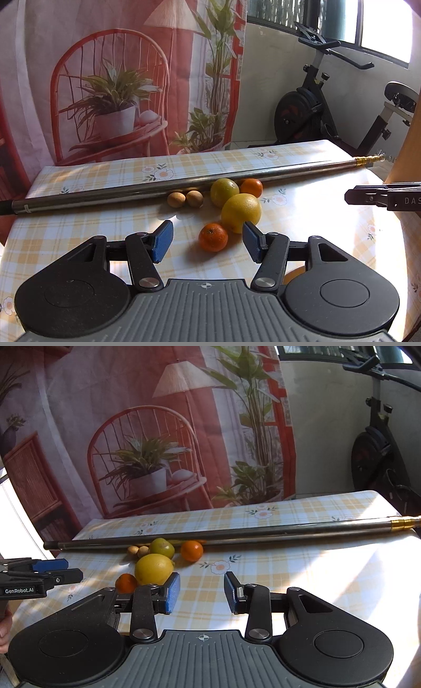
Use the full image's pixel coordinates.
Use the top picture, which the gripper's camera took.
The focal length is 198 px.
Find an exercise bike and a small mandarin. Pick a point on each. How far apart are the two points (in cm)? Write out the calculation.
Exercise bike: pixel (316, 105), depth: about 102.8 cm
Small mandarin: pixel (213, 237), depth: about 24.0 cm
Gap in the image plane: about 85.1 cm
Depth gap = 102.8 - 24.0 = 78.8 cm
Straight-line distance = sqrt(gap in the image plane^2 + depth gap^2) = sqrt(85.1^2 + 78.8^2) = 116.0 cm
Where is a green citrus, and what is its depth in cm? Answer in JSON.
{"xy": [224, 192], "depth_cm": 30.1}
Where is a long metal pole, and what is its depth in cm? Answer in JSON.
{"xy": [184, 183], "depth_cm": 32.7}
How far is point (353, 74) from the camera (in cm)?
90.3
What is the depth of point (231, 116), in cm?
104.1
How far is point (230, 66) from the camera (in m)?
0.845
